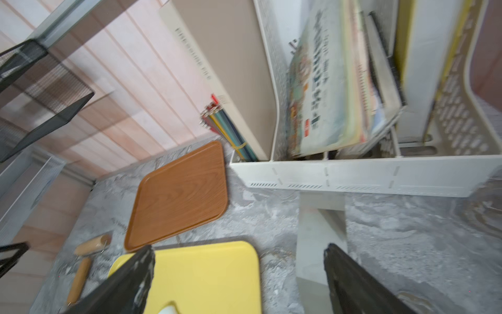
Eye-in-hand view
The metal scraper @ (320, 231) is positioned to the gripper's right.
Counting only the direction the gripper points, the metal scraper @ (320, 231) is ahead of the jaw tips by 15 centimeters.
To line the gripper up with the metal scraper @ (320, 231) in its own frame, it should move 13 centimeters to the right and 15 centimeters down.
